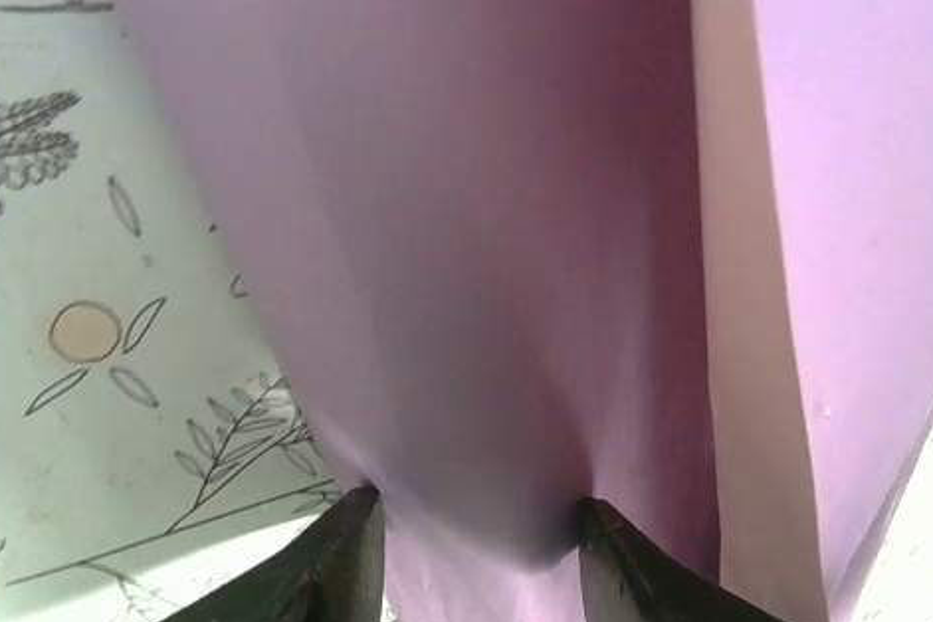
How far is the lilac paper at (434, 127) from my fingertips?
Approximately 2.7 inches
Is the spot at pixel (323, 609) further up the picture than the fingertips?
No
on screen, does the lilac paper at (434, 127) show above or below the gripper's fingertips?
Above
